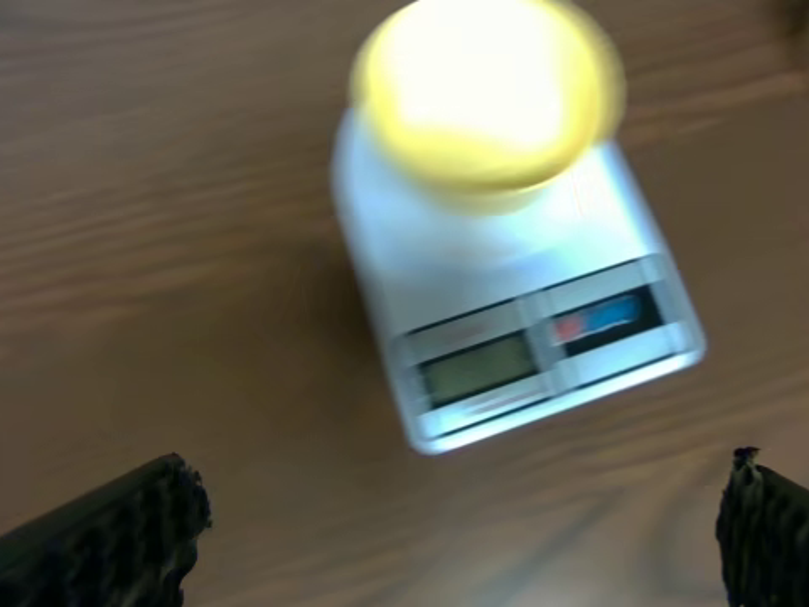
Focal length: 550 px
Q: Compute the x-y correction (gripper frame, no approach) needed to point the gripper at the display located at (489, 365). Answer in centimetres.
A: right 1.2, down 7.8
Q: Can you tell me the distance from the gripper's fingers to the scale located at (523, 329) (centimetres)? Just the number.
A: 19.2
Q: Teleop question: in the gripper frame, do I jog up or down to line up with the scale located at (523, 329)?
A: down
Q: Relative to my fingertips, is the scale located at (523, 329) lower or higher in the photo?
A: higher
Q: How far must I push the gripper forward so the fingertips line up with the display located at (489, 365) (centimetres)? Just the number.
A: 16.6
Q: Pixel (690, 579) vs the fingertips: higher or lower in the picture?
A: lower
